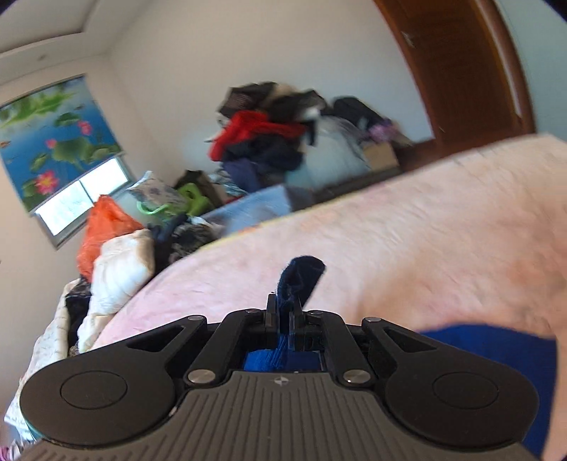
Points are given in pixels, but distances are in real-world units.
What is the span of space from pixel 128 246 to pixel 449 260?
89.2 cm

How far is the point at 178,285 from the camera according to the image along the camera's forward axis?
0.629 metres

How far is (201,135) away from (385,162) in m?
1.774

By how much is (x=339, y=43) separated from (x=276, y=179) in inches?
49.94

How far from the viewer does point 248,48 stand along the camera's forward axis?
183.7 centimetres

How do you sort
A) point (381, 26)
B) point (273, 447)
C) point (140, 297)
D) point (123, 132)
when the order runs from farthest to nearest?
point (123, 132), point (381, 26), point (140, 297), point (273, 447)

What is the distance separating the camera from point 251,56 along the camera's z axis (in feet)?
6.163

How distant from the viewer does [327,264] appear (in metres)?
0.425

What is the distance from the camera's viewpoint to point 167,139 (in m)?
2.574

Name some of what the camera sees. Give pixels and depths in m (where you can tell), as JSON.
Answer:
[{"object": "bedspread", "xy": [390, 248], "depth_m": 0.373}, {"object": "blue sweater", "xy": [301, 277]}]

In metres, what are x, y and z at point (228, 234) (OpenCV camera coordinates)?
(-0.182, -0.016, 0.901)

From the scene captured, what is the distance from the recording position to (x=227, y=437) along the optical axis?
0.038m

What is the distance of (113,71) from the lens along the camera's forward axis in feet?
7.146

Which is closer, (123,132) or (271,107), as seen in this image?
(271,107)

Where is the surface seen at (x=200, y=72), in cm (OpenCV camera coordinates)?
(-77.4, -158.6, 206.4)

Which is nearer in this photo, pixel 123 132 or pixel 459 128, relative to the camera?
pixel 459 128

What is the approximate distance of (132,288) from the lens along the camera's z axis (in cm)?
72.2

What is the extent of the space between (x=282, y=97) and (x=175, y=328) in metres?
1.957
